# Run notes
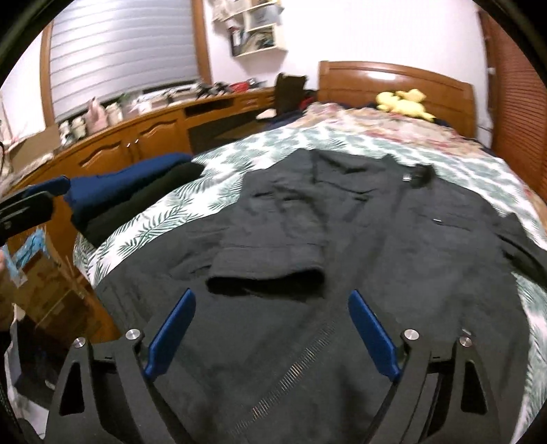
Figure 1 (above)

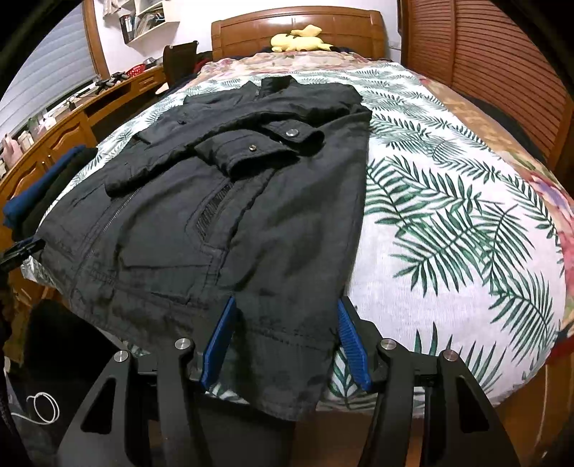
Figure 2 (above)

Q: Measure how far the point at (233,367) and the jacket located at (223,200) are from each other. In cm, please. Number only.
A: 11.3
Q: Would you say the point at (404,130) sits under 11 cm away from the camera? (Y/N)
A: N.
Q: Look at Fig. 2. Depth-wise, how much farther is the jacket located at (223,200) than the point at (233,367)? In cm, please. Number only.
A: 6.0
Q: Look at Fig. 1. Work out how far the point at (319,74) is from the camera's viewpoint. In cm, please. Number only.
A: 139.1
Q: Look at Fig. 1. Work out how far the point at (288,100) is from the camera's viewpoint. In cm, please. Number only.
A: 111.4
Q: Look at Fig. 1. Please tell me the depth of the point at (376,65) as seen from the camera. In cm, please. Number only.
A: 114.1
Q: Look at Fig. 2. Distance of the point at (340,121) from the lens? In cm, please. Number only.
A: 24.2
